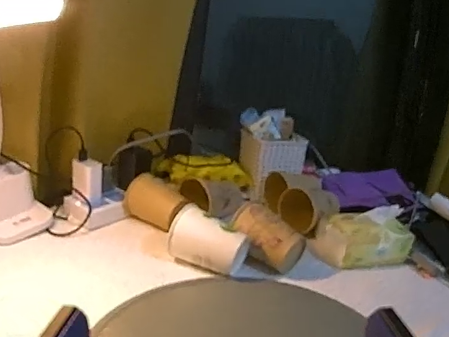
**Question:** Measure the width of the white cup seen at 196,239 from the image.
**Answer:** 5.9 cm

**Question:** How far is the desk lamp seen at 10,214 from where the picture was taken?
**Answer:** 47.3 cm

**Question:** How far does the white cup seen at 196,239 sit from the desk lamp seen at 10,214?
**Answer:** 26.9 cm

